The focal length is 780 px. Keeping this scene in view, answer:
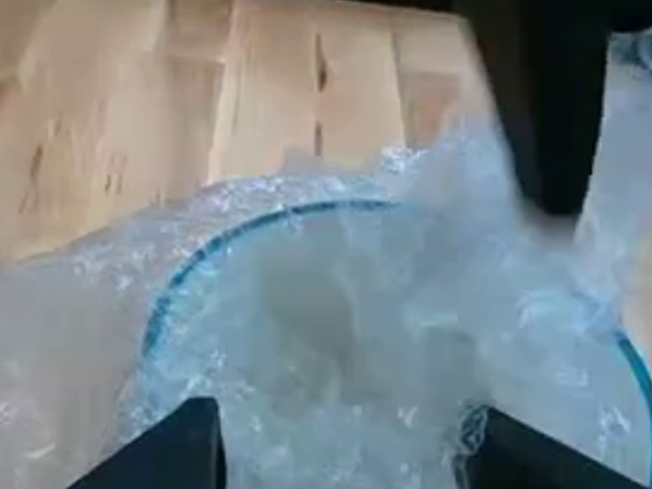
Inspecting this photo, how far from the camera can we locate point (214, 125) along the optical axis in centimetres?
33.8

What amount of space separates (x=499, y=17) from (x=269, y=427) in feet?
0.21

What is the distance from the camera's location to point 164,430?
3.61 inches

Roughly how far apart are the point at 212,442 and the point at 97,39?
0.31 m

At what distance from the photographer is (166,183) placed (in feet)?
1.00

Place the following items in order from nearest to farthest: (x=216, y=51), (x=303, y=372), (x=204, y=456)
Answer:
(x=204, y=456) < (x=303, y=372) < (x=216, y=51)

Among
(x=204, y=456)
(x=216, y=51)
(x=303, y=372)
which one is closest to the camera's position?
(x=204, y=456)

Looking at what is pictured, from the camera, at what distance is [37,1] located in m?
0.39

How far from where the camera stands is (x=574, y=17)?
99 millimetres

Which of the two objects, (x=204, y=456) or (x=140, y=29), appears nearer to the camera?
(x=204, y=456)

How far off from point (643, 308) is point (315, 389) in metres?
0.22

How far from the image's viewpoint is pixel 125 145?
317 mm

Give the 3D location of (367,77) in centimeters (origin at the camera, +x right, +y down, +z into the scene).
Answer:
(1.9, -8.0, 38.8)

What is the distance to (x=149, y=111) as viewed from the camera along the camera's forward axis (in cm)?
33.6

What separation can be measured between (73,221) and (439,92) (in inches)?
7.71

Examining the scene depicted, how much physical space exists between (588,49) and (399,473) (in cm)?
6.2

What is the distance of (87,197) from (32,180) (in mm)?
23

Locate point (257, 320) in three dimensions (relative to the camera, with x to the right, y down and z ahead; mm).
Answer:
(-11, 12, 126)

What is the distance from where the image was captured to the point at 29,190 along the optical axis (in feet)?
0.94

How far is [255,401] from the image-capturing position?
11.5 centimetres

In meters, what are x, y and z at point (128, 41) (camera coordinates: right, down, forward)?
(-0.095, -0.096, 0.373)

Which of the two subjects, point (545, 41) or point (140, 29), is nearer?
point (545, 41)
